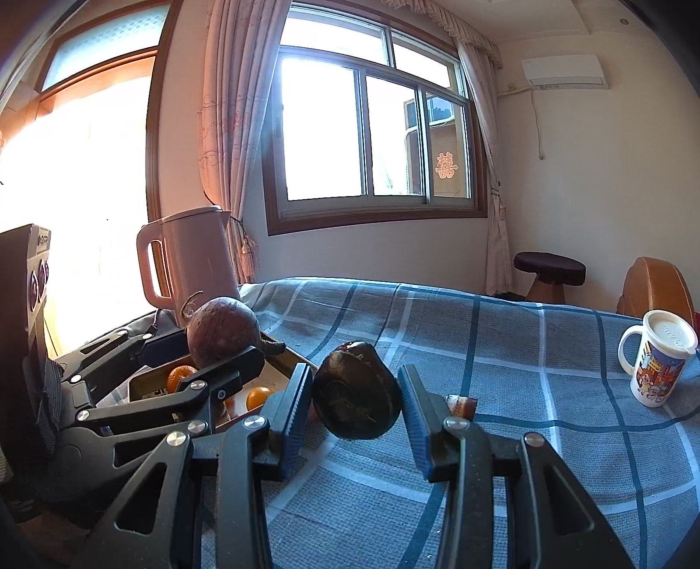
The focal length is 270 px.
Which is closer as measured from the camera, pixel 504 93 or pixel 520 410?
pixel 520 410

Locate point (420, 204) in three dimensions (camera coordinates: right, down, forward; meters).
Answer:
(0.465, -0.668, 1.730)

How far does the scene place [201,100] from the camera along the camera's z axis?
0.772 m

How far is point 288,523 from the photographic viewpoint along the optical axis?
141mm

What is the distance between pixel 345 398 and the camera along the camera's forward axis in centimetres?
10.5

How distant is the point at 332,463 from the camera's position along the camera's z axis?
0.648ft

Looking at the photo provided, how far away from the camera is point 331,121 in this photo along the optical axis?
125.9 cm

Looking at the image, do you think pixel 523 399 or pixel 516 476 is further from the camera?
pixel 523 399

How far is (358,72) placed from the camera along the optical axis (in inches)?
46.88

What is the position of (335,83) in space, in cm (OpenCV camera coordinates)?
(-10.2, -127.2, 118.3)

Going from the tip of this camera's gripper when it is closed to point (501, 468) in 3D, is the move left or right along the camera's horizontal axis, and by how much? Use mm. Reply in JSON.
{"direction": "right", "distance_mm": 43}

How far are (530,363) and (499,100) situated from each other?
271.5 centimetres

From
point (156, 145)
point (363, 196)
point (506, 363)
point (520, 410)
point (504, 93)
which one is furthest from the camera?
point (504, 93)

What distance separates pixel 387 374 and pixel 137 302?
4.597 ft

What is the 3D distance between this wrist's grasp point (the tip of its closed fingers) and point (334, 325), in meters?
0.294

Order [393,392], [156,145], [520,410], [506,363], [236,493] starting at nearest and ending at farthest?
[236,493] < [393,392] < [520,410] < [506,363] < [156,145]

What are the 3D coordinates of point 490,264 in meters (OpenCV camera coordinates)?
(1.224, -0.331, 2.149)

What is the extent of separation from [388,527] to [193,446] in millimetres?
155

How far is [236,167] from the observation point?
2.978 feet

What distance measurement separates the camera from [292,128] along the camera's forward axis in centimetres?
115.6

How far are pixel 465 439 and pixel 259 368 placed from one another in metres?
0.114

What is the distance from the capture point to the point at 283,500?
160 millimetres

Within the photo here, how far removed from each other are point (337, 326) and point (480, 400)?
24.1 cm

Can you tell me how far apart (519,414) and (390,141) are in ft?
5.669

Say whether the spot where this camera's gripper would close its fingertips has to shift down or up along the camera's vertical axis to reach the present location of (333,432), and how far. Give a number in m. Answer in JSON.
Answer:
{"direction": "down", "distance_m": 0.023}

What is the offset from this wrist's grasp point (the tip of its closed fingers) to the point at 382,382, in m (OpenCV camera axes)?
(0.011, -0.004, -0.026)

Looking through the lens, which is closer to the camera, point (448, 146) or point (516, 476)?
point (516, 476)
